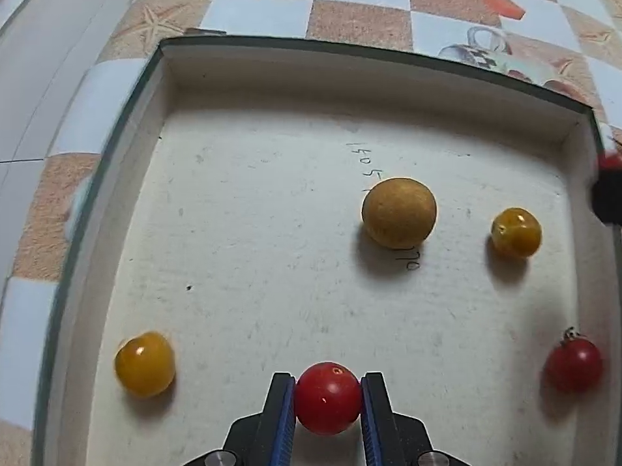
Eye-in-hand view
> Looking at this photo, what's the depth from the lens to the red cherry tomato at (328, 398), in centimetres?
11.0 cm
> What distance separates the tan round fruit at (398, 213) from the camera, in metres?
0.135 m
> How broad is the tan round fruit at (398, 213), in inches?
1.1 in
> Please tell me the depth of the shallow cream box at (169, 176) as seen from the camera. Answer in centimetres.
16.3 cm
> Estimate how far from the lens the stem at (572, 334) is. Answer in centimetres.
14.1 cm
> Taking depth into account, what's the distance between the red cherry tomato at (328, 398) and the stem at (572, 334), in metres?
0.104 m
